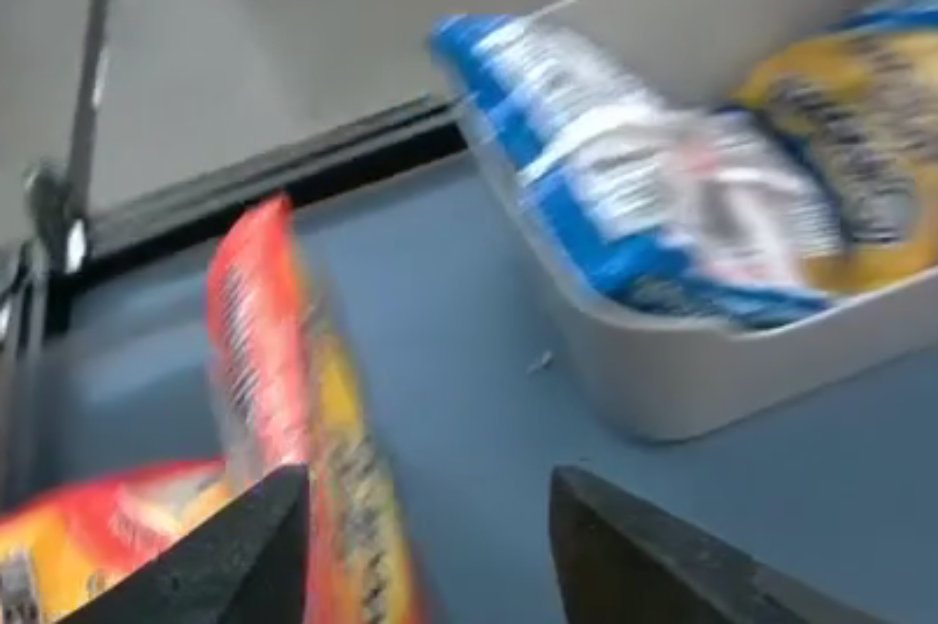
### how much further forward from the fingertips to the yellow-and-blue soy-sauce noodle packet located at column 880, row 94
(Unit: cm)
~16.5 cm

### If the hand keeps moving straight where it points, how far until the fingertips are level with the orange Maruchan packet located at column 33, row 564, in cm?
~8.9 cm

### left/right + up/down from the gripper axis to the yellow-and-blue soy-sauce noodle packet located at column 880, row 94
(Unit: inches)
right by 6.3 in, up by 2.2 in

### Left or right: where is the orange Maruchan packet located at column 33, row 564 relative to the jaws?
left

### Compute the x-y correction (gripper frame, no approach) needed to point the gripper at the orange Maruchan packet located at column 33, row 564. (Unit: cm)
left by 10.6 cm, down by 7.3 cm

